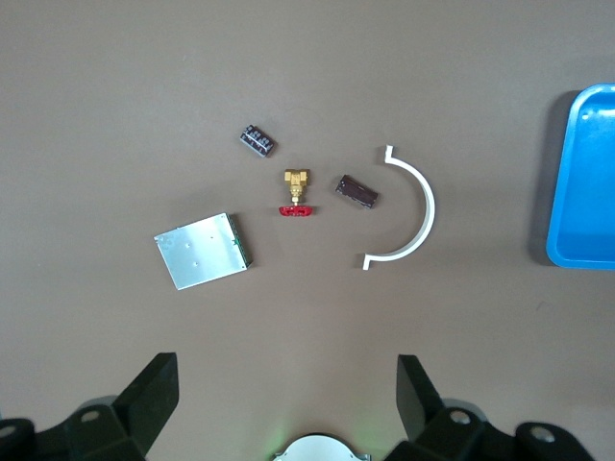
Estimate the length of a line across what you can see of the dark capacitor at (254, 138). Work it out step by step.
Physical size ≈ 5.2 cm
Opposite edges: (244, 130), (272, 151)
Size in pixels = √((272 − 244)² + (151 − 130)²) = 35 px
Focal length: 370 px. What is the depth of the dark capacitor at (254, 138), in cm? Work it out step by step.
Distance from the camera = focal length × physical size ÷ size in pixels = 370 × 5.2 ÷ 35 = 55.0 cm
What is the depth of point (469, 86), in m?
0.546
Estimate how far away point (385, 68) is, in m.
0.551
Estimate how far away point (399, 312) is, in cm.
63.6
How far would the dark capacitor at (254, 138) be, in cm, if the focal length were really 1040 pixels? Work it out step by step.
Distance from the camera = focal length × physical size ÷ size in pixels = 1040 × 5.2 ÷ 35 = 154.5 cm
